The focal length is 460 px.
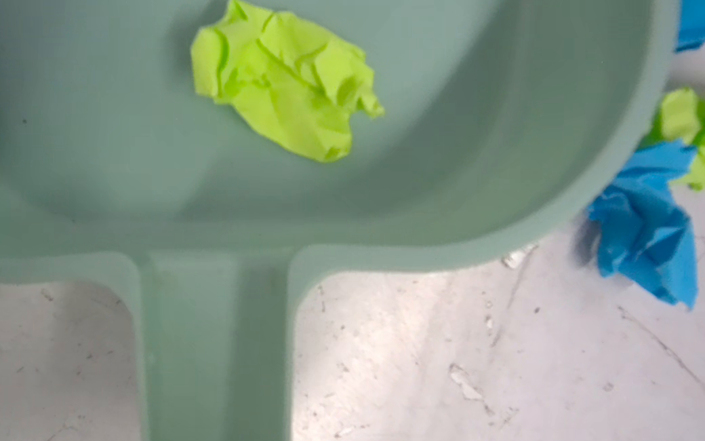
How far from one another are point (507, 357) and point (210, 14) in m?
0.106

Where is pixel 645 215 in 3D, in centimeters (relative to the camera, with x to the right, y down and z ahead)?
(6.0, 0.0, 12.0)

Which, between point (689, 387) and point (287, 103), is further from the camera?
point (689, 387)

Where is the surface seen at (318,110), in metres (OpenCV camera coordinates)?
(-0.008, -0.021, 0.103)

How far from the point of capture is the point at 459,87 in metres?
0.114

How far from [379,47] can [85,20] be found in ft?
0.210

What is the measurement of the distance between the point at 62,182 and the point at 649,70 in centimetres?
10.8

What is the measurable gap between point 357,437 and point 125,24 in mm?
111

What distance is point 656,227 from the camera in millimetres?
118

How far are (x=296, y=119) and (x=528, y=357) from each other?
8.3 cm

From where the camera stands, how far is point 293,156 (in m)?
0.106

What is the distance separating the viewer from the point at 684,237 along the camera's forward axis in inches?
4.71

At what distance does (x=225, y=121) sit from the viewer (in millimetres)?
102

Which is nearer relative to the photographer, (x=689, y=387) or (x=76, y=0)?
(x=76, y=0)

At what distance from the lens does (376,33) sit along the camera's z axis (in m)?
0.109

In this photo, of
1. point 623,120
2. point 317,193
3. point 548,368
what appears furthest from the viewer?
point 548,368

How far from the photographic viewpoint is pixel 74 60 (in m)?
0.094

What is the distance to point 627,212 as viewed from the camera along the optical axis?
0.400 ft

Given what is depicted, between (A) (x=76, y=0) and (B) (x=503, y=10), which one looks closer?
(A) (x=76, y=0)

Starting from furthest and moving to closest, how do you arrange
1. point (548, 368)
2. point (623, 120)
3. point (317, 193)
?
1. point (548, 368)
2. point (317, 193)
3. point (623, 120)

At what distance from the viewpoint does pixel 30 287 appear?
3.82 inches

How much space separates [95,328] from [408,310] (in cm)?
8.0

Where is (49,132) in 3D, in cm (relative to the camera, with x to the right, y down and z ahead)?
(-6.8, -1.9, 9.3)
